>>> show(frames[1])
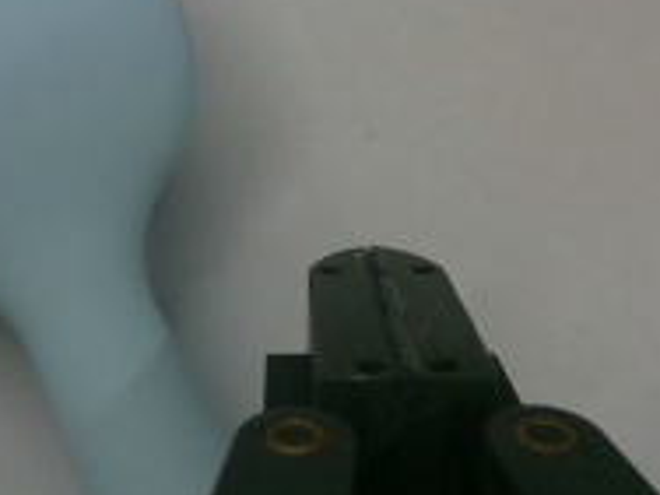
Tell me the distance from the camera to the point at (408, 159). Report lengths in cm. 15.9 cm.
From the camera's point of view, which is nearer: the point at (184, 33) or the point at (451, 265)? The point at (184, 33).
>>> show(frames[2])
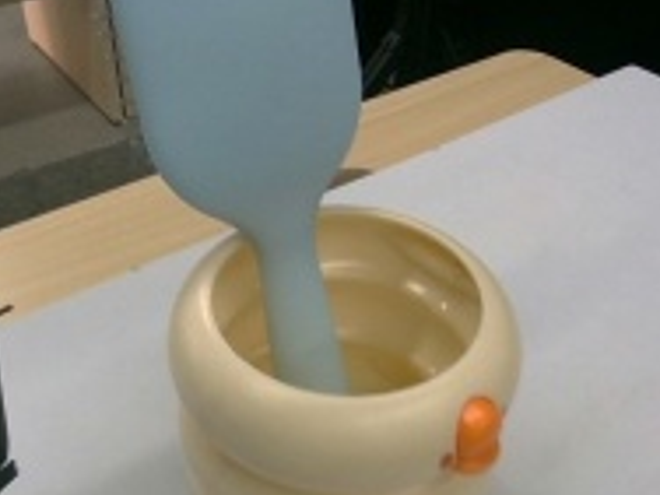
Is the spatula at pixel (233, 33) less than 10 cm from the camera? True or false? False.
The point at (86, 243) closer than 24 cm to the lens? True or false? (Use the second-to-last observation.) True.
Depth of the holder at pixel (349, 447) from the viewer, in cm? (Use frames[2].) 18.8 cm.
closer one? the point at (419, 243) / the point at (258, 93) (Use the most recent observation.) The point at (258, 93).
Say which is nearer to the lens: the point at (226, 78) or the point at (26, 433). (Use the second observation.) The point at (226, 78).
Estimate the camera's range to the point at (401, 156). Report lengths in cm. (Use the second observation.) 50.1 cm.
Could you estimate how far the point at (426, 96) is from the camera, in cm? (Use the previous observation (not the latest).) 16.6 cm.
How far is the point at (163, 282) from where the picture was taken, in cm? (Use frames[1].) 14.5 cm.
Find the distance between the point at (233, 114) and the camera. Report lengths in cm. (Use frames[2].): 20.8 cm.
